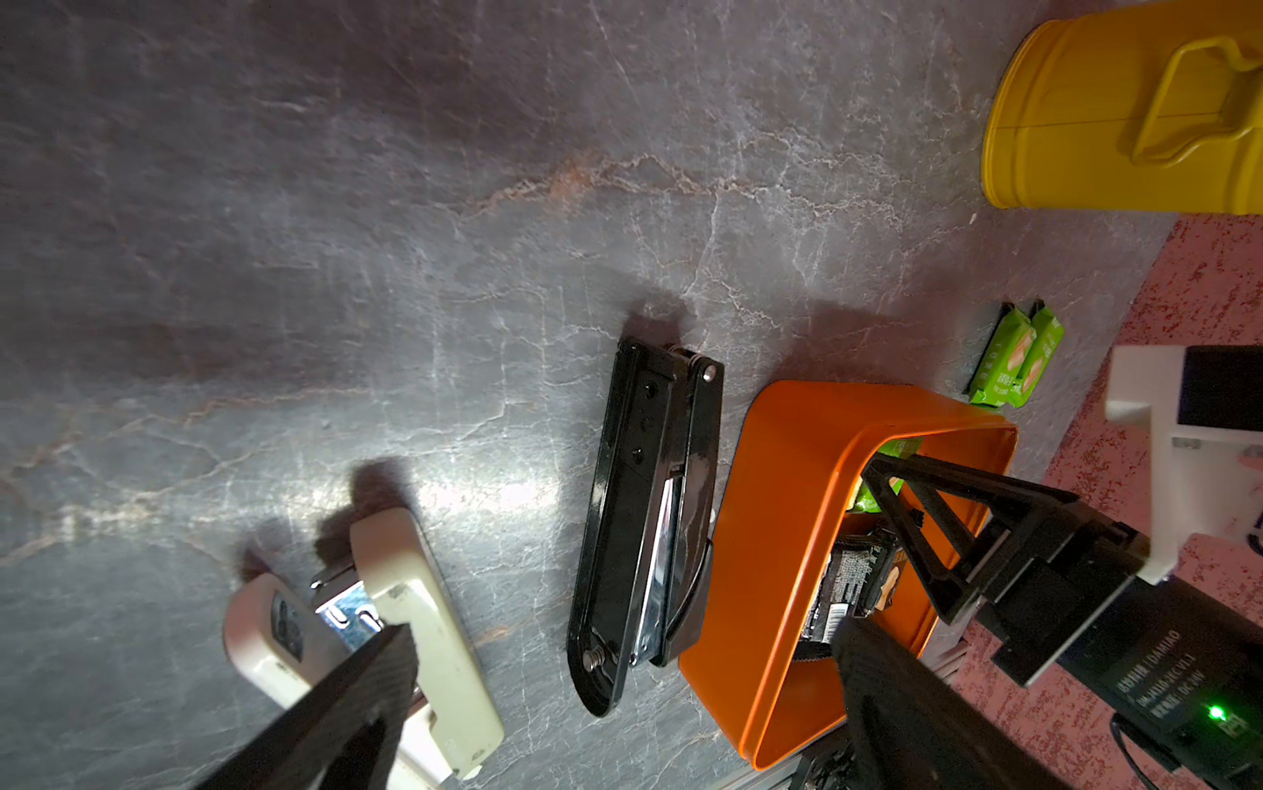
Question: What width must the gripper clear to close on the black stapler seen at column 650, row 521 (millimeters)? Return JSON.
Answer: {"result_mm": 57}

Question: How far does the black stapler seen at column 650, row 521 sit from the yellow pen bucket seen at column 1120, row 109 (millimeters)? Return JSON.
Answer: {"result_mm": 280}

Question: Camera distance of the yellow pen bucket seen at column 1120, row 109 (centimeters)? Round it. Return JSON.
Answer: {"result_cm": 21}

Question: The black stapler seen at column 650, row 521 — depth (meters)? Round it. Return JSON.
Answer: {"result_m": 0.17}

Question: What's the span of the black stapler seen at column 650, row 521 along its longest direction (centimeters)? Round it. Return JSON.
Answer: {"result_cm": 14}

